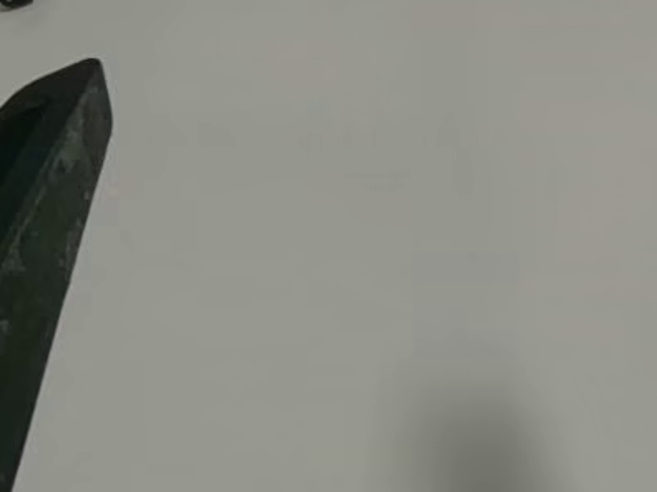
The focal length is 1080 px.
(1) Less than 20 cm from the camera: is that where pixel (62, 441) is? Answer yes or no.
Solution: No.
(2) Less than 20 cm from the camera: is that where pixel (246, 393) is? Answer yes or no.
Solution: No.
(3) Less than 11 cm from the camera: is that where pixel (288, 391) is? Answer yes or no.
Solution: No.
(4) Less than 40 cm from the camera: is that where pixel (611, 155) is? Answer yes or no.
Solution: Yes.
